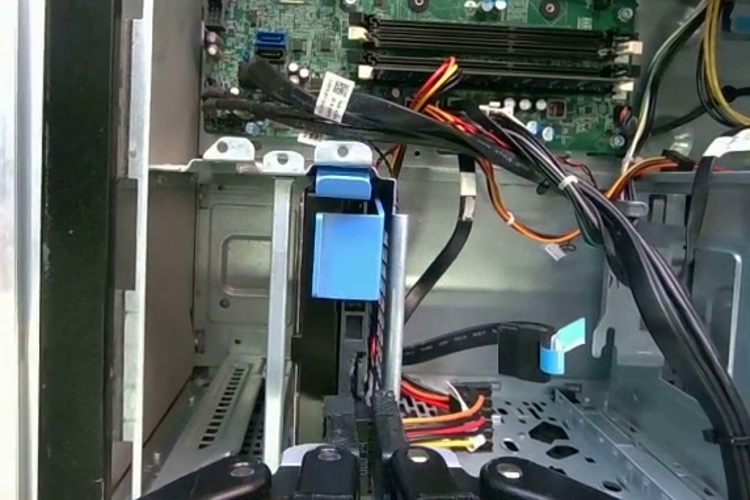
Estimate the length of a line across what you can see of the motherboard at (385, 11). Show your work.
True size ≈ 24.2 cm
Edge pixels: (206, 5), (635, 20)
Size in pixels = √((635 - 206)² + (20 - 5)²) = 429 px
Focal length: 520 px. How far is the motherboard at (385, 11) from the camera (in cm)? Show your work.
Distance from the camera = focal length × true size / size in pixels = 520 × 24.2 / 429 = 29.3 cm
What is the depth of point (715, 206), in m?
0.228
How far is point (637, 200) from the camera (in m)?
0.276
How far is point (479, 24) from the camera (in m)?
0.292
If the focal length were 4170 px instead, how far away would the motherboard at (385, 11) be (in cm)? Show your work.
Distance from the camera = focal length × true size / size in pixels = 4170 × 24.2 / 429 = 235.2 cm
